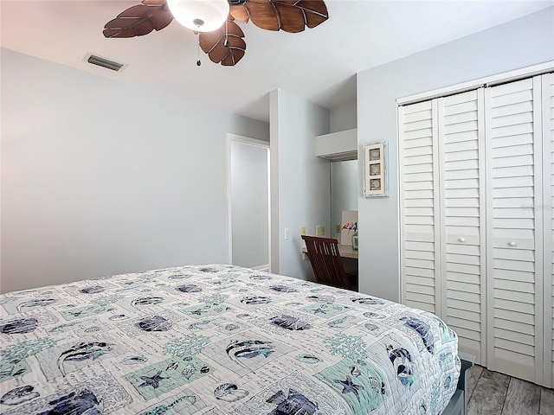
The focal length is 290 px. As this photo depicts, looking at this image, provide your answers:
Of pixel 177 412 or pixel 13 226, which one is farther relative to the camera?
pixel 13 226

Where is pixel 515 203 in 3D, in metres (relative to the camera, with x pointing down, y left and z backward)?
(-0.03, -1.61, -1.95)

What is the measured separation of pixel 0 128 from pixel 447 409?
329 centimetres

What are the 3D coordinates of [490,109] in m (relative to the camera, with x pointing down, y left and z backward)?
(-0.69, -1.50, -2.03)

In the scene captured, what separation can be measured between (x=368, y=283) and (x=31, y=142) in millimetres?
3055

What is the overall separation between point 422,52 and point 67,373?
2843 mm

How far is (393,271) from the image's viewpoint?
248 cm

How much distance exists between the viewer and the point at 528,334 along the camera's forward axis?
75.0 inches

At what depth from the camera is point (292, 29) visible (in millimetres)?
1657

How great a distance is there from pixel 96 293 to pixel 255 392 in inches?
46.2

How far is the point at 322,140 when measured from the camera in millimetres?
3434

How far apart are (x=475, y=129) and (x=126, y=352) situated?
2470 millimetres

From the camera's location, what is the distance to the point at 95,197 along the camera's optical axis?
2619 millimetres

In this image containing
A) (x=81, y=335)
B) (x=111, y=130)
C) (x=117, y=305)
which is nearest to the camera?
(x=81, y=335)

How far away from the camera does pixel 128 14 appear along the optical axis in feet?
4.97

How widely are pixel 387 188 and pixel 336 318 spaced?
168cm

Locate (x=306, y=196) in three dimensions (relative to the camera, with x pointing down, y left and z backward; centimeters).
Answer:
(-13, -35, -337)

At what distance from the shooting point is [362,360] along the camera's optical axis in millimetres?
824

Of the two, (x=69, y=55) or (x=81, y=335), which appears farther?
(x=69, y=55)

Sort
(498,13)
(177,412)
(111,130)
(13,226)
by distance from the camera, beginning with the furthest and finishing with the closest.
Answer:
(111,130) > (13,226) > (498,13) > (177,412)

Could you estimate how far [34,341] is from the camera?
932 mm

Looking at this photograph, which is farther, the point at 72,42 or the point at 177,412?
the point at 72,42

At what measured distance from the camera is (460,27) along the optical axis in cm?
200
